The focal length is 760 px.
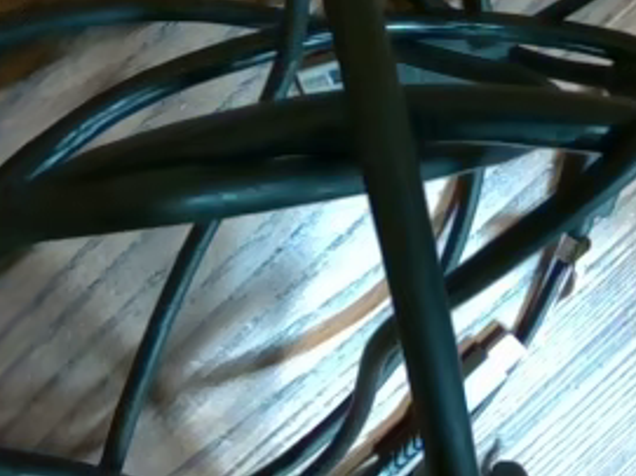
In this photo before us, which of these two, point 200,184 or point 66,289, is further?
point 66,289

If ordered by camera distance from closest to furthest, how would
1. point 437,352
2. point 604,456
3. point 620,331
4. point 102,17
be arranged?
1. point 437,352
2. point 102,17
3. point 620,331
4. point 604,456

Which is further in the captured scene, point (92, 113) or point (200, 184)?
point (92, 113)

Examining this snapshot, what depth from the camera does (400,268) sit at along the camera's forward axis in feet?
0.201

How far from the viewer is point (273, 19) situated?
13.1 centimetres

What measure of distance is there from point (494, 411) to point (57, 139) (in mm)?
123

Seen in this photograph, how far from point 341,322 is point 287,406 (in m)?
0.023

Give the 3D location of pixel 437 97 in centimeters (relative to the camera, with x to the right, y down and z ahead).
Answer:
(1.2, -1.4, 7.5)

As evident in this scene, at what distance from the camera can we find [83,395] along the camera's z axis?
6.12 inches

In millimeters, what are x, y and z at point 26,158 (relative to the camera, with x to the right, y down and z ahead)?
(-44, -12, 129)

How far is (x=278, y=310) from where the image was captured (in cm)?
16.0

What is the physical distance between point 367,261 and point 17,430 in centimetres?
7.1

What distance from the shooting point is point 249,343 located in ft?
0.530

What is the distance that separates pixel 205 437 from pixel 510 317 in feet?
0.242

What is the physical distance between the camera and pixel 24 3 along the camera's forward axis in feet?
0.402

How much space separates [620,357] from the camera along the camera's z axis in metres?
0.202

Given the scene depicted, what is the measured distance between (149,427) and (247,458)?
0.079 ft

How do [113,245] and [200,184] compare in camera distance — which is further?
[113,245]

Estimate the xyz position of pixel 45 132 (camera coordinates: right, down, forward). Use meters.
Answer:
(-0.041, -0.016, 0.129)

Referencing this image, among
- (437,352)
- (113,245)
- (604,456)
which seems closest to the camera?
(437,352)

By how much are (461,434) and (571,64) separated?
9.8 centimetres

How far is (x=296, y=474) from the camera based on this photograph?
180 mm

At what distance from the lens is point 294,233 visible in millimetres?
153
